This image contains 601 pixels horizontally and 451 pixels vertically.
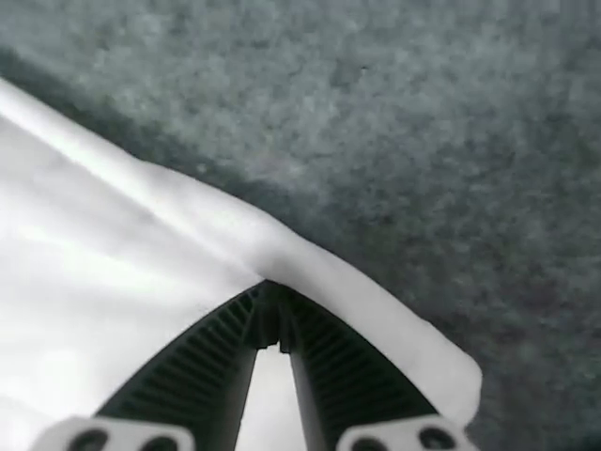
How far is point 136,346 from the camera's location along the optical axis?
136 mm

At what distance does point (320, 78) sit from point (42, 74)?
0.197 feet

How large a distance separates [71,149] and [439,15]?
87 millimetres

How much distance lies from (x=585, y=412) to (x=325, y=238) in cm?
10.0

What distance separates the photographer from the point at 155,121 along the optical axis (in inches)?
3.74

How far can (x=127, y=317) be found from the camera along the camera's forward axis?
13.1 centimetres

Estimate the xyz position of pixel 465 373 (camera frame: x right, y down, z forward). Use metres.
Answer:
(0.044, 0.042, 0.120)

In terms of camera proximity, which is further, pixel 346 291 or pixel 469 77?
pixel 346 291

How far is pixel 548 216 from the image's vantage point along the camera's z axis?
3.89 inches

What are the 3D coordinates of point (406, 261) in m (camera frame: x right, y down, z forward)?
(0.025, 0.009, 0.108)

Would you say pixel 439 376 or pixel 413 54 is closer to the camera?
pixel 413 54

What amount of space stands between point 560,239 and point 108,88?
0.109 m

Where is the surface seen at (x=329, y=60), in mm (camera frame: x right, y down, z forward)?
(4, -33, 86)

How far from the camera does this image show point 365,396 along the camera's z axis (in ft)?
0.284

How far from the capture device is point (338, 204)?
0.102m

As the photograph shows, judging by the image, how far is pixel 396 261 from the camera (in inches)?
4.28

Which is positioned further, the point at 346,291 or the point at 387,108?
the point at 346,291

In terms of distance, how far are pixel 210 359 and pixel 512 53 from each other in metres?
0.090

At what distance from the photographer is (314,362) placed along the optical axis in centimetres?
9.7

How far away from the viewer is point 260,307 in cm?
11.5

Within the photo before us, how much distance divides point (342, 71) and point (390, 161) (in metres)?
0.022
